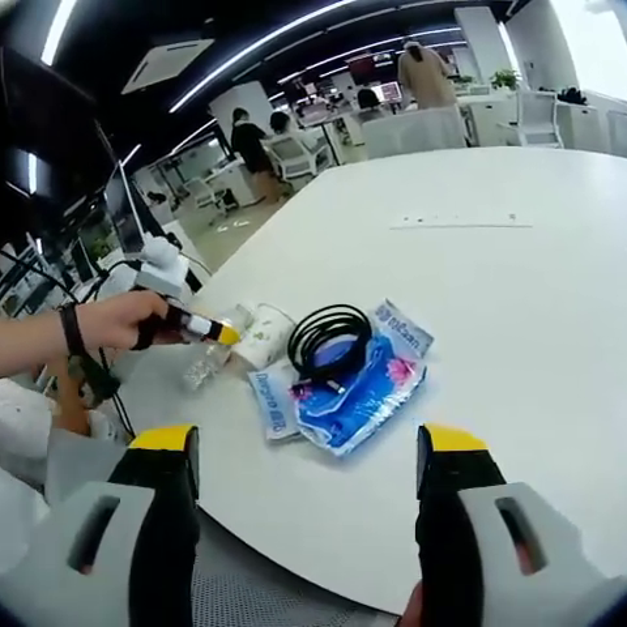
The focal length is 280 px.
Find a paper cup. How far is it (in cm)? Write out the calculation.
Location: (263, 345)
Endpoints: (248, 366), (280, 311)
Apparent size = √((280 − 248)² + (366 − 311)²) = 64 px
True size ≈ 8.5 cm
Distance = focal length × true size ÷ apparent size = 280 × 8.5 ÷ 64 = 37.2 cm
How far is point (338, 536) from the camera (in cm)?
18.1
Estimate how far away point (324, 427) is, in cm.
24.6
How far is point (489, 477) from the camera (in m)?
0.06
